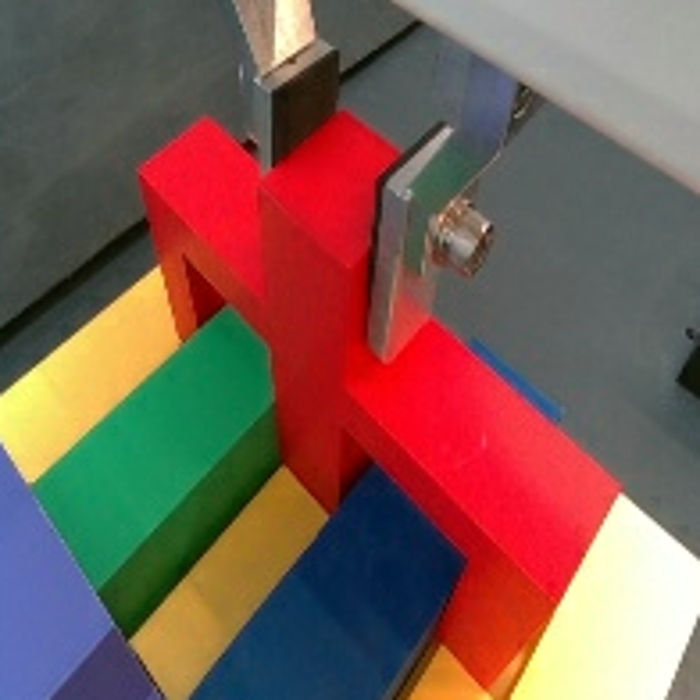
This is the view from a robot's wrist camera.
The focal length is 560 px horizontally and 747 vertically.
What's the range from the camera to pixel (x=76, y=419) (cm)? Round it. 21
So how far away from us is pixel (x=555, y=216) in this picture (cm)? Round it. 37
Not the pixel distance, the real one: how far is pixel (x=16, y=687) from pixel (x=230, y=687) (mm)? 59
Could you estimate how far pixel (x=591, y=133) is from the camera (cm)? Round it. 42
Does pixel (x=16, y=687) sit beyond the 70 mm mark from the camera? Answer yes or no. Yes
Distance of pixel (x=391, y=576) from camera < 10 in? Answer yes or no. Yes
